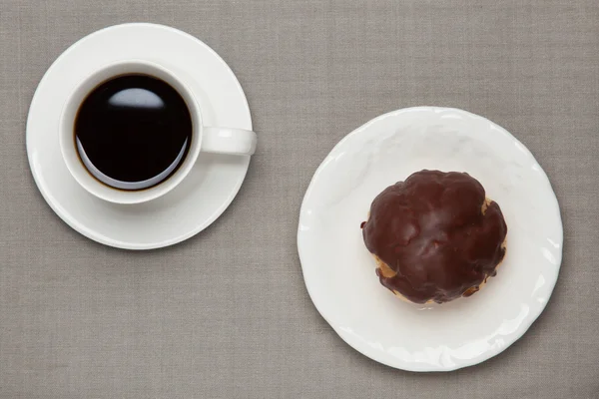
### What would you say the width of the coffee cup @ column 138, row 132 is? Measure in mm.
Roughly 123 millimetres

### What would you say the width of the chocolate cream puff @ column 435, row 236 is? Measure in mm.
Roughly 90 millimetres

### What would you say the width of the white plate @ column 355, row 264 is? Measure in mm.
Roughly 175 millimetres

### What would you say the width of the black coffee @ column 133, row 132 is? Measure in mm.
Roughly 74 millimetres

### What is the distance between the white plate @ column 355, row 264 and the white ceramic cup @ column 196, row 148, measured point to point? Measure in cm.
Roughly 14 centimetres

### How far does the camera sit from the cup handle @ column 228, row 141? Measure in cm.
Roughly 61 centimetres

